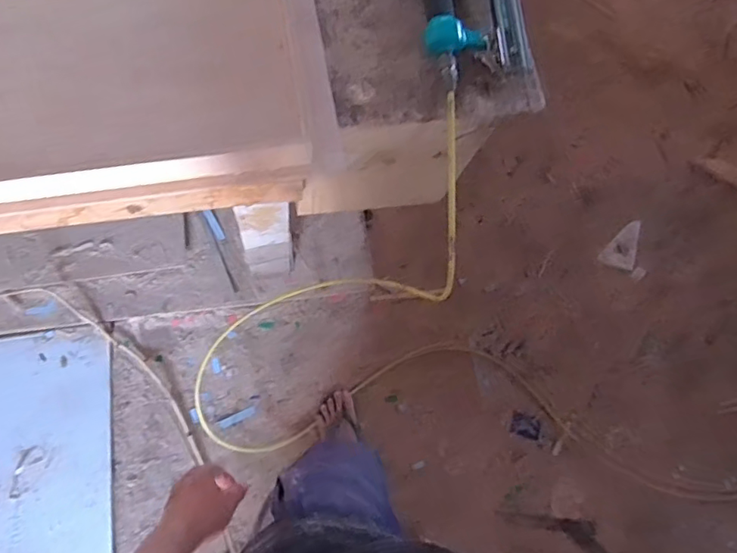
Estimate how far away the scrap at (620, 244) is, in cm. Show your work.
Edges: (629, 222), (629, 273)
Real span: about 15.2 cm
Span in pixels = 273 - 222 = 51 px
Focal length: about 520 px
Depth = focal length * real span / span in pixels = 520 * 15.2 / 51 = 155.0 cm
